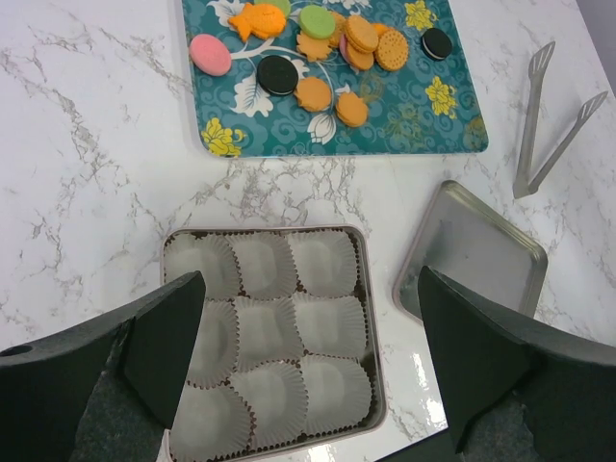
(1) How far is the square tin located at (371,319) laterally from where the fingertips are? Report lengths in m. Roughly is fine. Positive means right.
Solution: +0.06
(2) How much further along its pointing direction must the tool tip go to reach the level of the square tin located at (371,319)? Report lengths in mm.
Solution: 84
